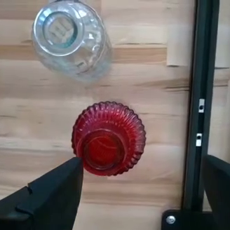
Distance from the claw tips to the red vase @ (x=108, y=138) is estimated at 4.1 centimeters.
